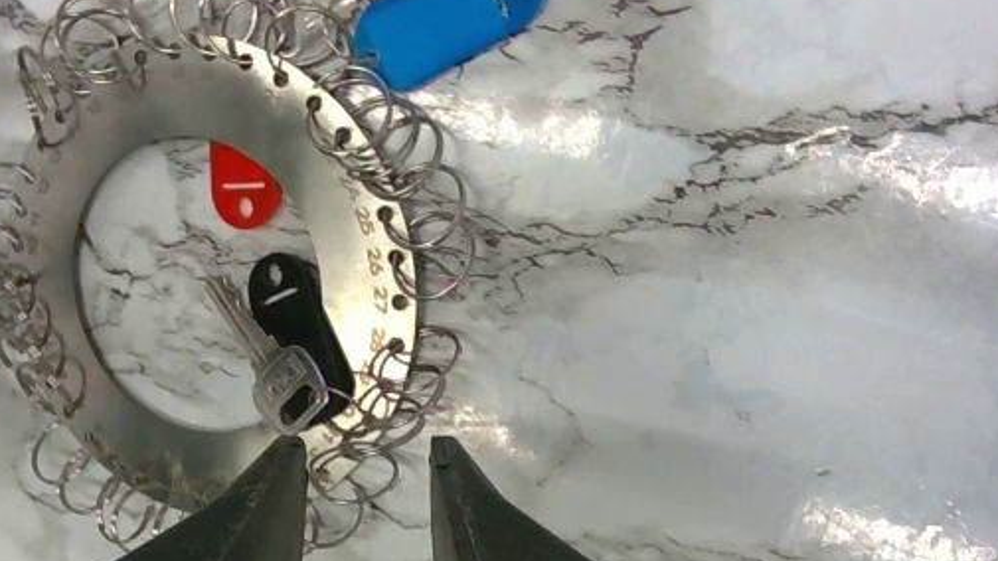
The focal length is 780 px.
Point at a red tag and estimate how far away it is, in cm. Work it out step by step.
Position in the image: (244, 184)
Edges: (247, 155), (247, 230)
Size in pixels = 230 − 155 = 75 px
Physical size ≈ 2.0 cm
Depth = focal length × physical size ÷ size in pixels = 780 × 2.0 ÷ 75 = 20.8 cm
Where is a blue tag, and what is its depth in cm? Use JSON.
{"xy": [451, 8], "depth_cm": 18.2}
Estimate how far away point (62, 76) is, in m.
0.234
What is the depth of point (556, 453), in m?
0.196
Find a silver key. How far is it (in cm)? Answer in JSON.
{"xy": [277, 382], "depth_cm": 21.9}
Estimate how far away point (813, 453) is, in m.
0.174
